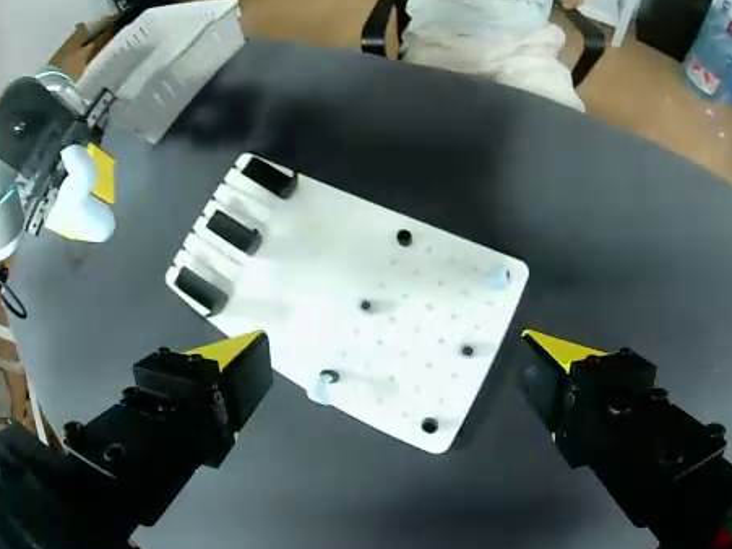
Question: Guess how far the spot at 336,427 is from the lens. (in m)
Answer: 0.248

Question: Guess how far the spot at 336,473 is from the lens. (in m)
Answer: 0.239

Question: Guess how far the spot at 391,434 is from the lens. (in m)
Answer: 0.234

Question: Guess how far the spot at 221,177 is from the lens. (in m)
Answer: 0.341

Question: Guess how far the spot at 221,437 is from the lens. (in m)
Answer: 0.077

